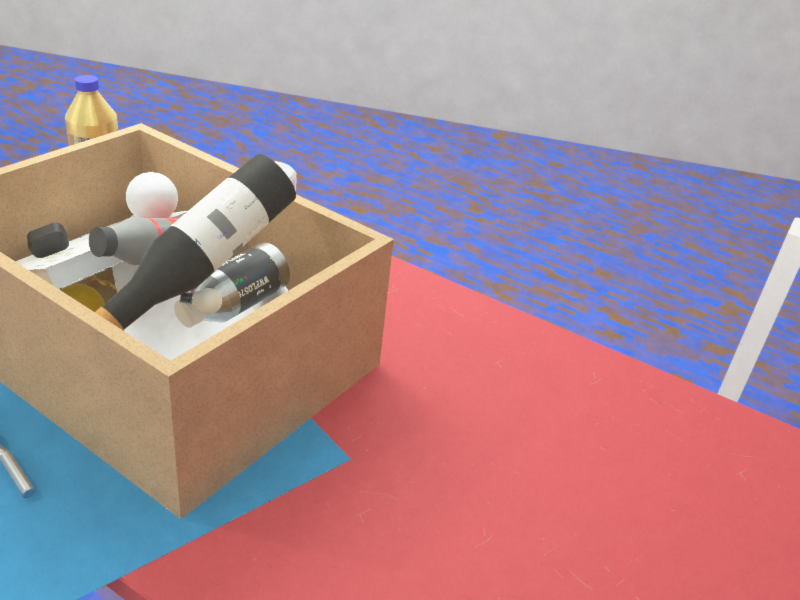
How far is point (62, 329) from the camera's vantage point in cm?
69.8

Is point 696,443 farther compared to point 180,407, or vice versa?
point 696,443

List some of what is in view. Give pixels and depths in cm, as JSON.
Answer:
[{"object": "charger", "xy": [47, 240], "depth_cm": 85.9}, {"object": "ball", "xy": [151, 196], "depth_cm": 87.9}]

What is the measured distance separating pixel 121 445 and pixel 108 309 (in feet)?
0.412

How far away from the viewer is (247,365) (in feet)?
2.312

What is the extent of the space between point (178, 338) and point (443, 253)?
2.141 meters

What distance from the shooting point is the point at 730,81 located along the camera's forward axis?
3.670 metres

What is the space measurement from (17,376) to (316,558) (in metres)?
0.365

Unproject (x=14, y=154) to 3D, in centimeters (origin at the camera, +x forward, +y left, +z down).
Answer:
(325.9, 158.8, -59.9)

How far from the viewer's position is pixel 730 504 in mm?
802

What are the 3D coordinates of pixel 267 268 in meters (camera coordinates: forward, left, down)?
(0.837, 0.140, -0.033)

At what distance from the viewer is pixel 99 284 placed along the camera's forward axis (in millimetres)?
996

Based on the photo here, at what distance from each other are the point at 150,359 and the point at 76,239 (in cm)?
38.7

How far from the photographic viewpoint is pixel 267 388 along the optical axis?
74.8 centimetres

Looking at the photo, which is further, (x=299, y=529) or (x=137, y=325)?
(x=137, y=325)

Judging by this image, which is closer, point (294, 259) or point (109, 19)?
point (294, 259)

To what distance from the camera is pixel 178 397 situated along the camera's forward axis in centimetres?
64.2

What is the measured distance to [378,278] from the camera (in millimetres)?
839
